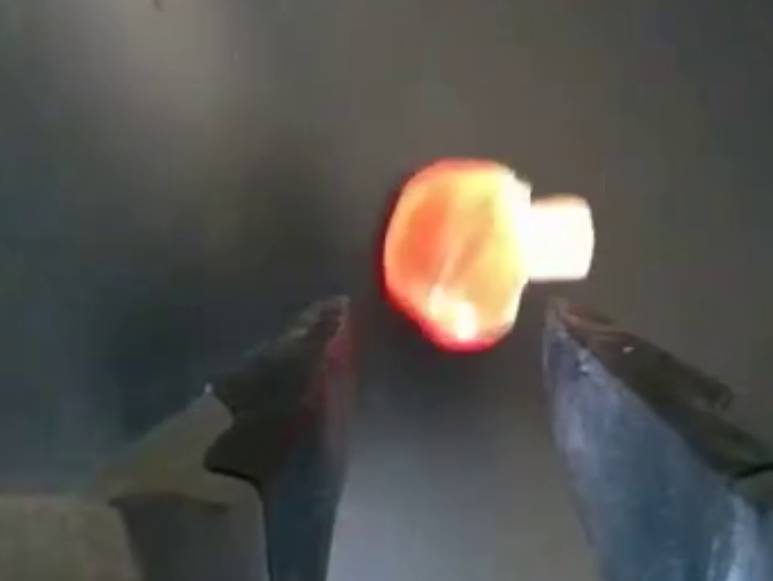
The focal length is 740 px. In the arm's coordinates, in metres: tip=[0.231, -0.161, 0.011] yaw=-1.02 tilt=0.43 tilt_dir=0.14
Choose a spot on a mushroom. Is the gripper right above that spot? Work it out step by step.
Mushroom: at (479, 255)
Going straight down, the gripper lands at: (437, 326)
Offset right in the picture: about 0.006 m
Offset up in the picture: about 0.012 m
Picture right, in the arm's axes = (cos(yaw), sin(yaw)) = (cos(-1.02), sin(-1.02)) = (0.523, -0.852)
Picture up, in the arm's axes = (-sin(yaw), cos(yaw)) = (0.852, 0.523)
Move = offset right * picture right + offset up * picture up = 0.006 * (0.523, -0.852) + 0.012 * (0.852, 0.523) = (0.013, 0.001) m
New position = tip + move = (0.231, -0.161) + (0.013, 0.001) = (0.244, -0.160) m
Length of the move = sqrt(0.013^2 + 0.001^2) = 0.013 m
Lined up (within 0.02 m)? 0.013 < 0.02, so yes
